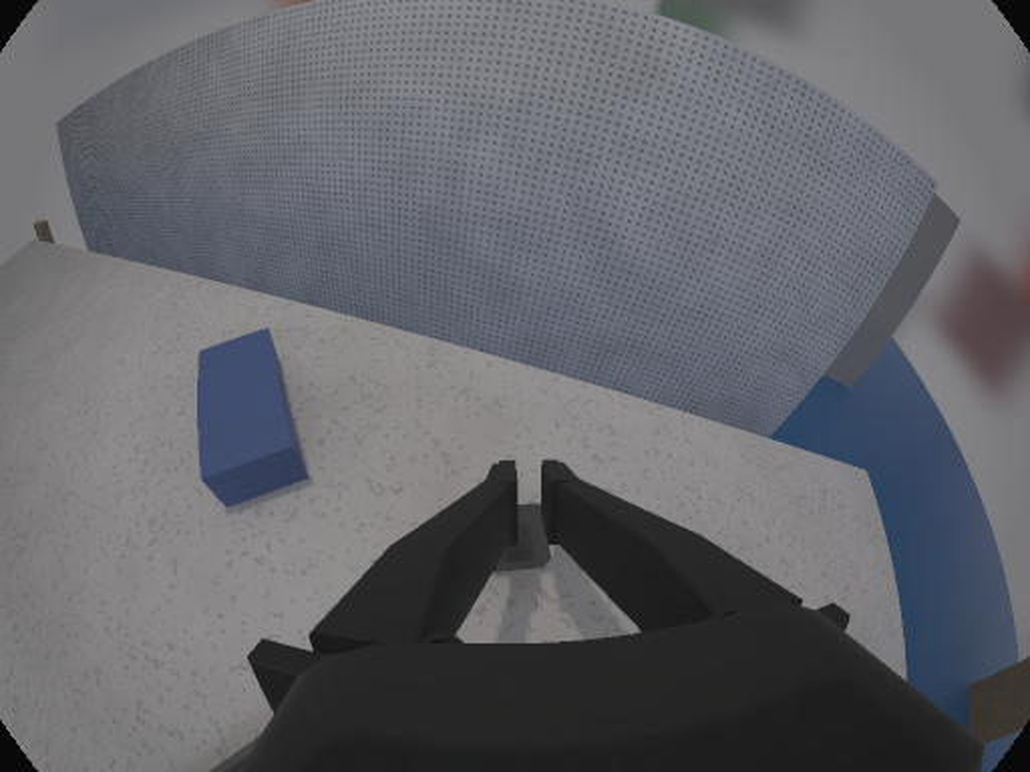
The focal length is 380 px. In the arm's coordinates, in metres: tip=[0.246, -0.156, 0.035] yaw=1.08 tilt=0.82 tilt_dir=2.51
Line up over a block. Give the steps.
Block: pixel (530, 541)
Spot straight below the gripper: (513, 525)
Offset right in the picture ≈ 0.009 m
Offset up in the picture ≈ -0.008 m
Picture right, in the arm's axes = (cos(yaw), sin(yaw)) = (cos(1.08), sin(1.08)) = (0.471, 0.882)
Picture up, in the arm's axes = (-sin(yaw), cos(yaw)) = (-0.882, 0.471)
Move = offset right × picture right + offset up × picture up = 0.009 × (0.471, 0.882) + (-0.008) × (-0.882, 0.471) = (0.011, 0.004) m
New position = tip + move = (0.246, -0.156) + (0.011, 0.004) = (0.257, -0.152) m
Length of the move = √(0.011² + 0.004²) = 0.012 m
Lined up already (within 0.02 m)? 0.012 < 0.02, so yes
